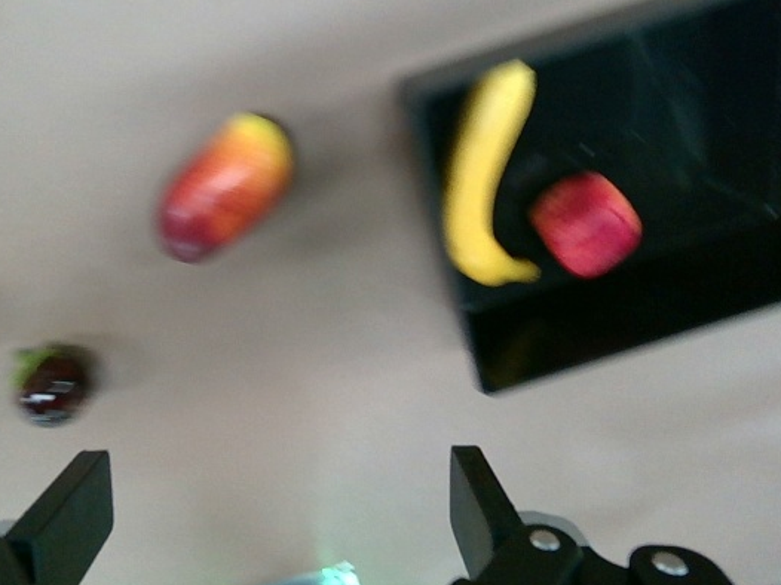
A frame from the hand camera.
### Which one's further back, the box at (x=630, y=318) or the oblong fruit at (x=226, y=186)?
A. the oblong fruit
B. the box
B.

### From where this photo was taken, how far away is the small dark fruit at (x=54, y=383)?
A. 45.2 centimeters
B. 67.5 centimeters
A.

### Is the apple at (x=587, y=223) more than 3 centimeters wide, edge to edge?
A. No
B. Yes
B.

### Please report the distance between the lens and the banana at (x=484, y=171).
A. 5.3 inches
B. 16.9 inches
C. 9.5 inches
B.

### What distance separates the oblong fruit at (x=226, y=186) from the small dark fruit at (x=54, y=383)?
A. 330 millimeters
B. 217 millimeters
B.

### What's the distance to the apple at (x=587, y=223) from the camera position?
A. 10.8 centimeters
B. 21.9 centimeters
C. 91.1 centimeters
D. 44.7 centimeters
D.

